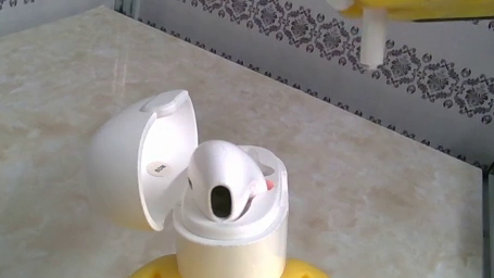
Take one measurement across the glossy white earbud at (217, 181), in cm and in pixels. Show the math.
True size ≈ 1.3 cm
Opposite edges: (195, 203), (247, 154)
Size in pixels = √((247 − 195)² + (203 − 154)²) = 71 px
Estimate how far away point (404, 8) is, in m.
0.104
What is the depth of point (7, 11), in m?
0.649
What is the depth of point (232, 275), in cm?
7.3
